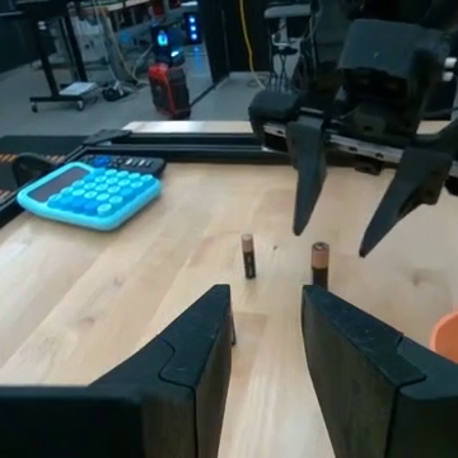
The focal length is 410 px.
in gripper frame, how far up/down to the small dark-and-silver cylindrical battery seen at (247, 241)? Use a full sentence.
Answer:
The up/down move of the end effector in its own frame that lines it up with the small dark-and-silver cylindrical battery seen at (247, 241) is 7.2 cm down.
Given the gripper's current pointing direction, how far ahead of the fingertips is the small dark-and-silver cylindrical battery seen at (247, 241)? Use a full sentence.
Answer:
The approach depth from the fingertips to the small dark-and-silver cylindrical battery seen at (247, 241) is about 23.5 cm.
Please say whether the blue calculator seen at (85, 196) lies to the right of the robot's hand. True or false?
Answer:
False
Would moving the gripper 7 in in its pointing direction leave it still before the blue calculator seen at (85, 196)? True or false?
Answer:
True
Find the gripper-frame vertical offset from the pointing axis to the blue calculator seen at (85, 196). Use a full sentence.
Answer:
For the arm to point straight at the blue calculator seen at (85, 196), its up/down shift in the gripper's own frame is 6.9 cm down.
